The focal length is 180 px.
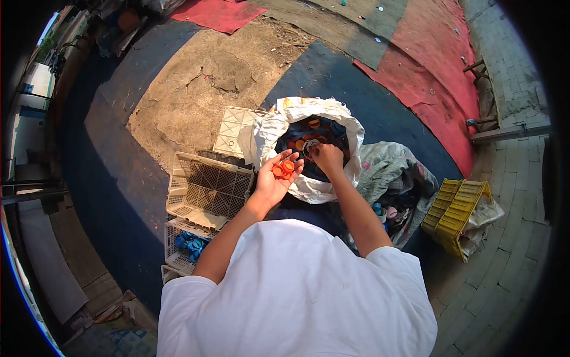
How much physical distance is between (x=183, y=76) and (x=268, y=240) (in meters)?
1.827

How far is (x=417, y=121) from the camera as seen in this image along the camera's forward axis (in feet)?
4.589

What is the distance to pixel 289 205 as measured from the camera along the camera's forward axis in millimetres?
628

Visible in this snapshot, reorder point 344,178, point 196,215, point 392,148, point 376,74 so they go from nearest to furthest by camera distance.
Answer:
1. point 344,178
2. point 392,148
3. point 196,215
4. point 376,74

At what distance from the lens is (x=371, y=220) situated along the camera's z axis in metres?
0.388

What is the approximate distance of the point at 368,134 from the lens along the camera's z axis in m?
1.378

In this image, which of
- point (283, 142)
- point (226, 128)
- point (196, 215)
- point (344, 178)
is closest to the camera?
point (344, 178)

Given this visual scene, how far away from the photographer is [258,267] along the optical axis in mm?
258

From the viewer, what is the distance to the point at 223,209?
1.043m

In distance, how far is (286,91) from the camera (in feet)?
4.752

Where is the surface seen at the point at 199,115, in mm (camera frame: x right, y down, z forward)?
(-720, -577, 1464)

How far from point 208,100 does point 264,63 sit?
61.6 centimetres

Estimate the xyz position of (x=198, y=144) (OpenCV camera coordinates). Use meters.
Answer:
(-0.716, -0.309, 1.482)

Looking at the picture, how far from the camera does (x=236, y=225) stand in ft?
1.412

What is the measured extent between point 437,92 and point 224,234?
256.3 cm

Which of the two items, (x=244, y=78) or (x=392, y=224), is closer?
(x=392, y=224)

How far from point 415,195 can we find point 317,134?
2.058 ft

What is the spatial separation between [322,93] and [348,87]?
0.862 ft

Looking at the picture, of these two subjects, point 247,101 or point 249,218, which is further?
point 247,101

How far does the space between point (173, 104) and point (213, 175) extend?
1.038m

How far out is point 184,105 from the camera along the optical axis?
147.0 centimetres

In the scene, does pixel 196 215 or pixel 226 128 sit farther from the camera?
pixel 226 128

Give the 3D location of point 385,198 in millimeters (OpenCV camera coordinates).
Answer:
(503, 91, 750)
